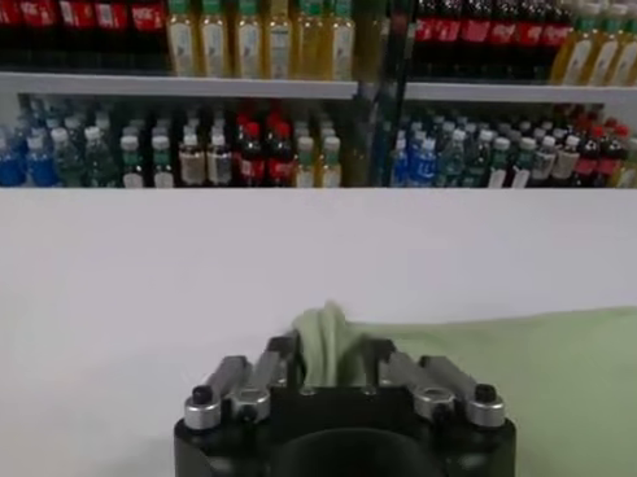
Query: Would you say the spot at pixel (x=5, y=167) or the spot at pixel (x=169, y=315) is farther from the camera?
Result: the spot at pixel (x=5, y=167)
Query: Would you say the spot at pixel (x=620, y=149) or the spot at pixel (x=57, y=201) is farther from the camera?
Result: the spot at pixel (x=620, y=149)
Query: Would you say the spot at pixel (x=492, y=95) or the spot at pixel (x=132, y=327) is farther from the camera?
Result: the spot at pixel (x=492, y=95)
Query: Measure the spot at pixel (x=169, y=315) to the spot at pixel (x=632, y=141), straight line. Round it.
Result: 1.47 metres
